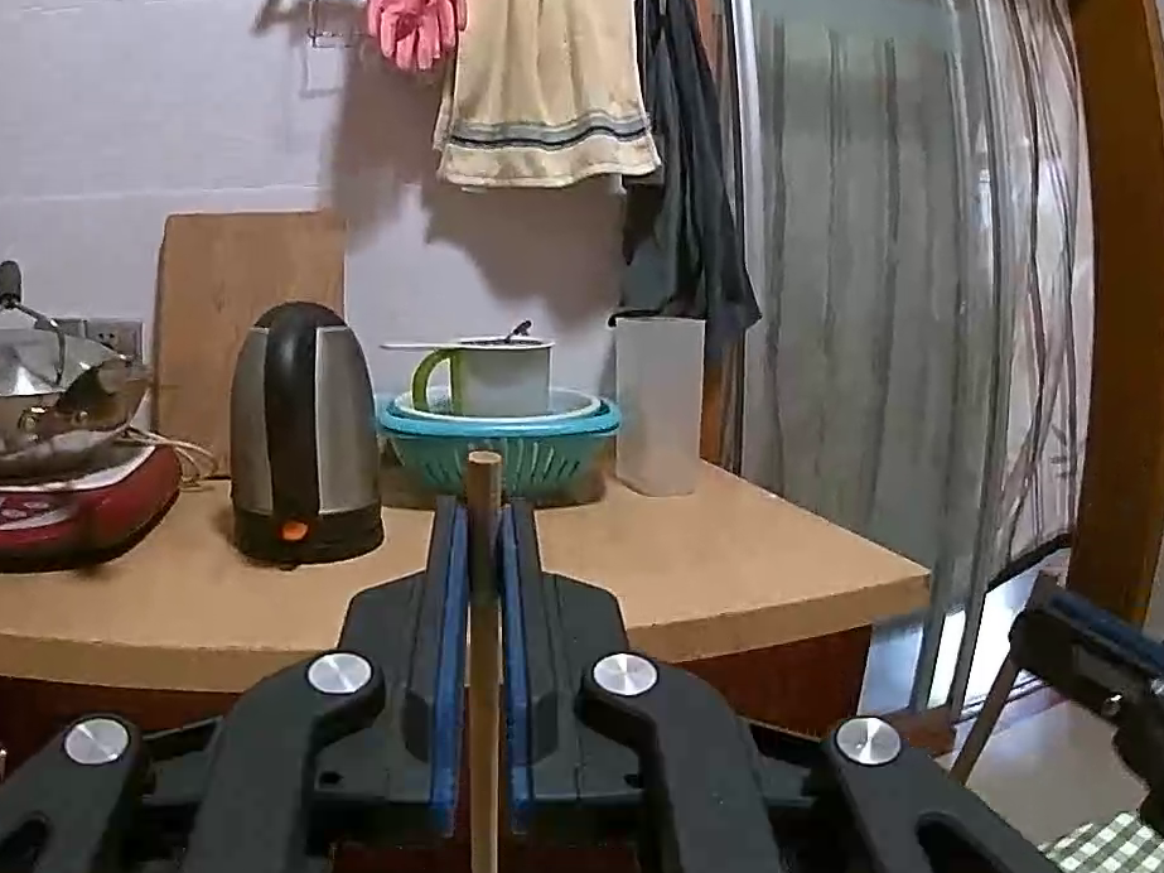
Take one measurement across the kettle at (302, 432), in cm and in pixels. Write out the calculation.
True size: about 14.1 cm
Edges: (228, 435), (377, 431)
Size in pixels = sqrt((377 - 228)^2 + (435 - 431)^2) = 149 px
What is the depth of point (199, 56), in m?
1.024
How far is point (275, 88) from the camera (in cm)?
104.7
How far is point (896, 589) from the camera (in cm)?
58.7
